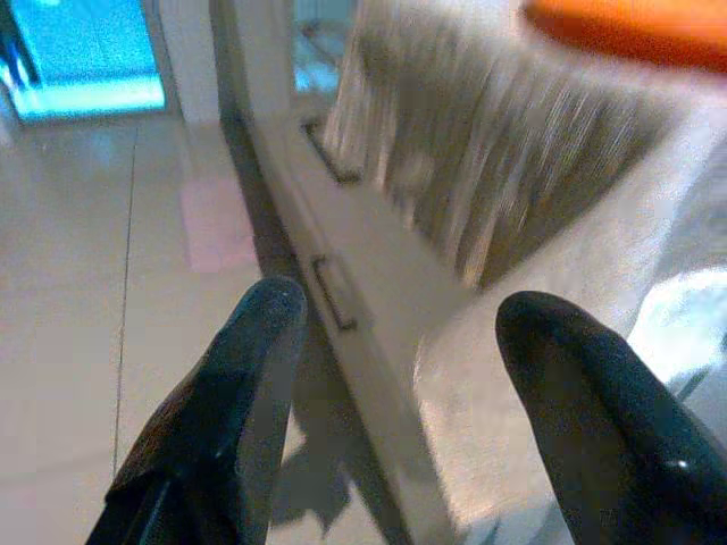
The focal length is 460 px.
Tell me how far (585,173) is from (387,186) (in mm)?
190

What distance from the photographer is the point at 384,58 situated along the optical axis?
0.341 m

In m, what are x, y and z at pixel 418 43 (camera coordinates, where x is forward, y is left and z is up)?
(0.298, -0.033, 0.149)

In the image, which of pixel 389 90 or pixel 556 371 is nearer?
pixel 556 371

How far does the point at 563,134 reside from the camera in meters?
0.194

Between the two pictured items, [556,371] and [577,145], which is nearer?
[556,371]

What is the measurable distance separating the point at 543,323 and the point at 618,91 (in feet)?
0.444

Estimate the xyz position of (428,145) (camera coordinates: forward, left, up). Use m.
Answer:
(0.296, -0.039, 0.082)

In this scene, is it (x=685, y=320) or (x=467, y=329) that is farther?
(x=685, y=320)

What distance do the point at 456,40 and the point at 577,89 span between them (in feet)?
0.326

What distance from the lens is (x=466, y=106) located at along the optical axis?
0.828 ft

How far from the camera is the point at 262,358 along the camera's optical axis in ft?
0.236

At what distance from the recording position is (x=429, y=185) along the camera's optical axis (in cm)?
29.9

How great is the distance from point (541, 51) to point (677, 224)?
10.5cm

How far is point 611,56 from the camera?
190 mm

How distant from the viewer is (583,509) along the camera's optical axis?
0.073 meters

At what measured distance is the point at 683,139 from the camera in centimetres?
15.2

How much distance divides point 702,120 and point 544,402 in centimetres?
12.7

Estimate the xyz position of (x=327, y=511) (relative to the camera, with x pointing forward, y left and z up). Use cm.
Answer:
(76.4, 6.7, -39.2)

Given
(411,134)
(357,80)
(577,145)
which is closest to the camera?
(577,145)

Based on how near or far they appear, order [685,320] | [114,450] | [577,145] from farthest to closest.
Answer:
[114,450]
[685,320]
[577,145]

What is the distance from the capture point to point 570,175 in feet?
0.629

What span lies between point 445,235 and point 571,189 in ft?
0.329
